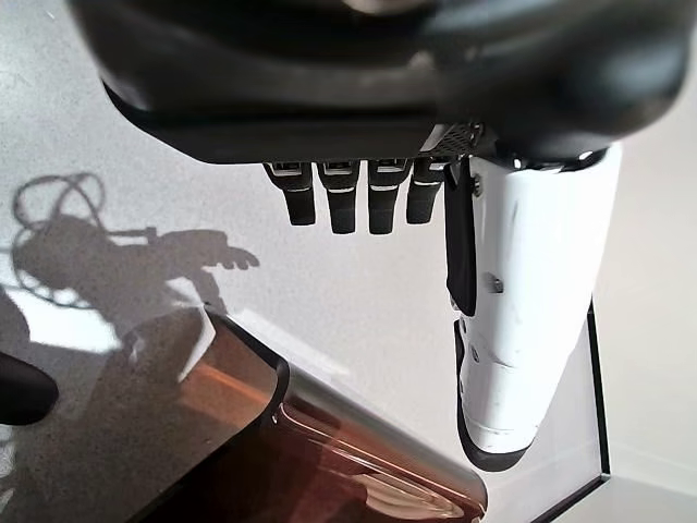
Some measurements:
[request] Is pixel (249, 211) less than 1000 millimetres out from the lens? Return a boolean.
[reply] true
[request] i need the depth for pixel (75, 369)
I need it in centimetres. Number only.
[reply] 42.9
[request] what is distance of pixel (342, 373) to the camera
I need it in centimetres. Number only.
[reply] 66.1
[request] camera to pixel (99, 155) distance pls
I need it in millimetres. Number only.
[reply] 481
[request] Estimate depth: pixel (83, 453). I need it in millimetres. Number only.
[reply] 421
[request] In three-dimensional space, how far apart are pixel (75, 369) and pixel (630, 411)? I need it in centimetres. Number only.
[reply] 146.3
